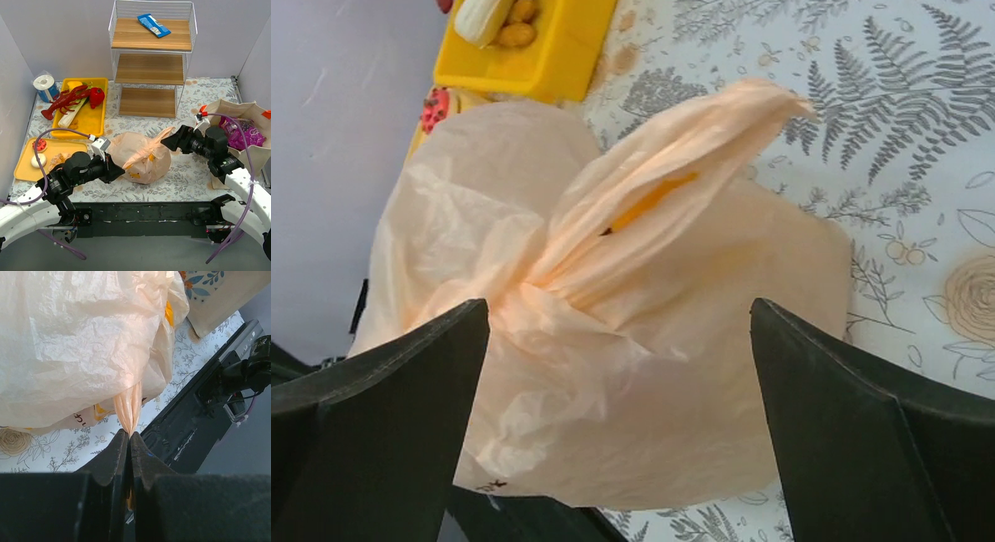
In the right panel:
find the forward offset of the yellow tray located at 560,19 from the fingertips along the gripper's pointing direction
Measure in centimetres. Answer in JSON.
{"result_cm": 33.1}
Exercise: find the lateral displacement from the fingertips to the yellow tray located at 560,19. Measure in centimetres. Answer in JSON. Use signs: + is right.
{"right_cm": -5.3}
